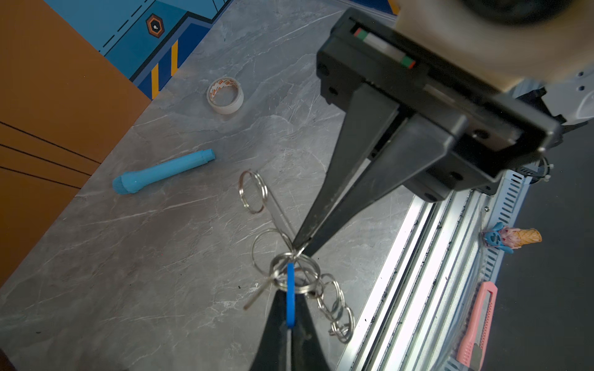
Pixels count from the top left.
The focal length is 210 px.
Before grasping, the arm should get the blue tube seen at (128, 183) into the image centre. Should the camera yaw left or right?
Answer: left
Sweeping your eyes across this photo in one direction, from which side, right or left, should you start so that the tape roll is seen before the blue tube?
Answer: right
